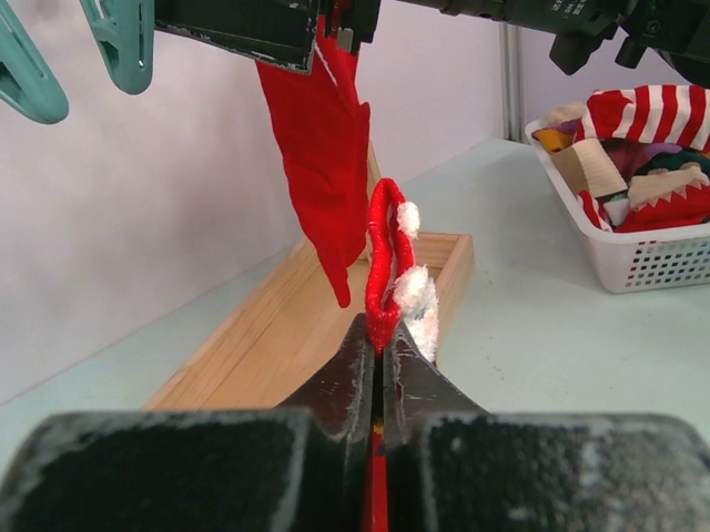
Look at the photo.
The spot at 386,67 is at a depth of 755 mm.
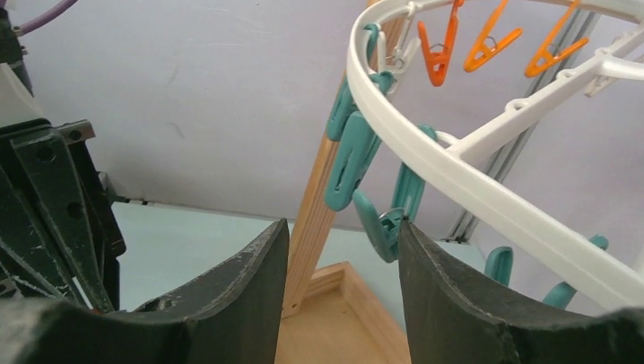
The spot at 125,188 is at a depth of 750 mm.
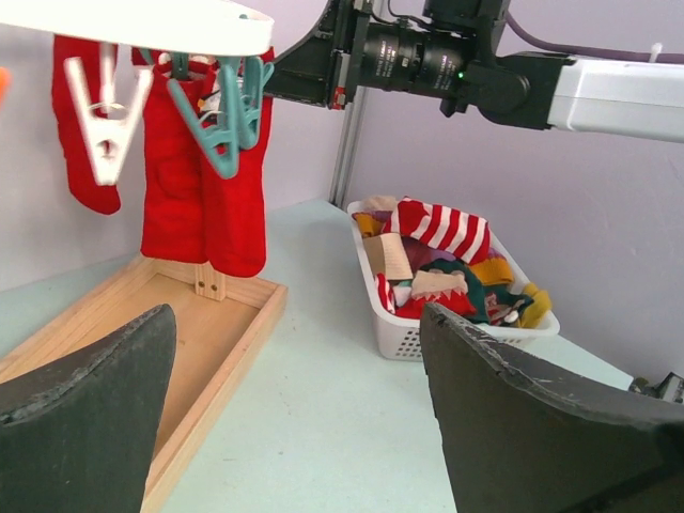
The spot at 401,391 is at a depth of 631 mm.
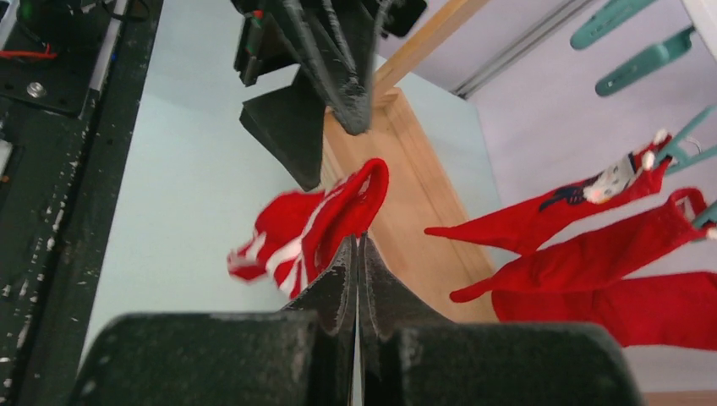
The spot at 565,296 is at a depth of 361 mm.
